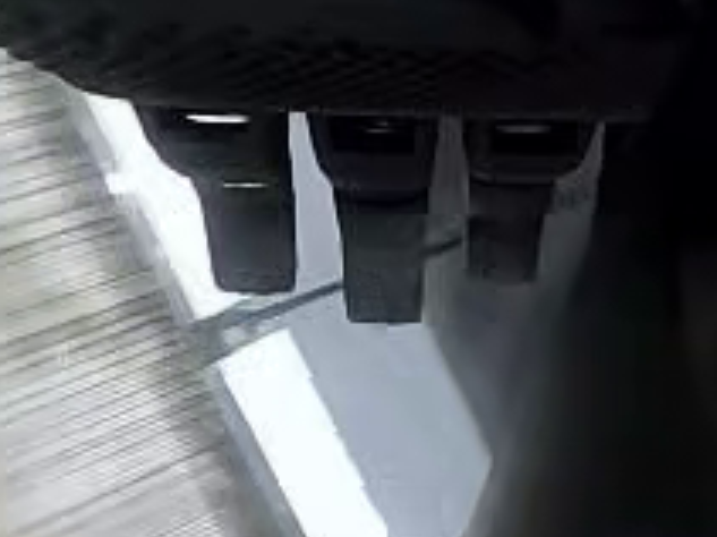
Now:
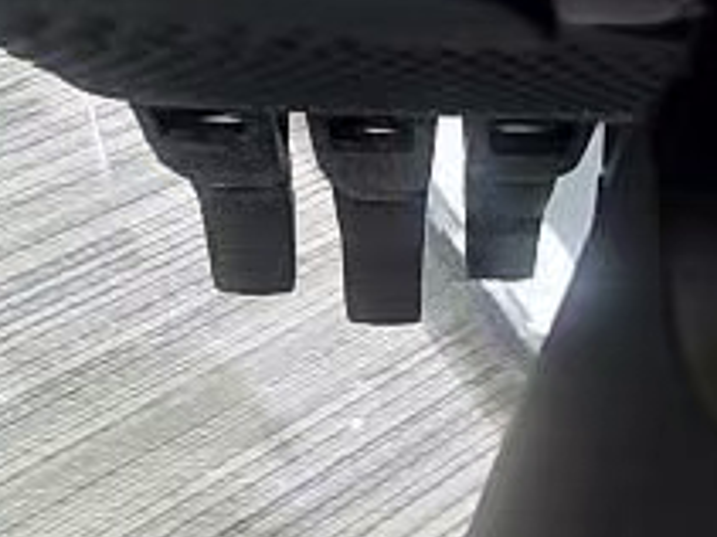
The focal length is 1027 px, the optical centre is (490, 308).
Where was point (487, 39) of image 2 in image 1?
on the gripper
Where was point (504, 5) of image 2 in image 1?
on the gripper
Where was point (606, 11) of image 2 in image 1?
on the gripper
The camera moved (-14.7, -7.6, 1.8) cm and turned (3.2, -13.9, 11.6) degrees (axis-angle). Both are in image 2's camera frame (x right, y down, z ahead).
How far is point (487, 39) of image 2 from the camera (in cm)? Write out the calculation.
Same point in image 1: it moves with the camera, so can't triangulate
Estimated depth ≈ 6.9 cm
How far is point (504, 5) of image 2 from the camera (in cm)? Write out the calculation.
Same point in image 1: it moves with the camera, so can't triangulate
Estimated depth ≈ 6.3 cm
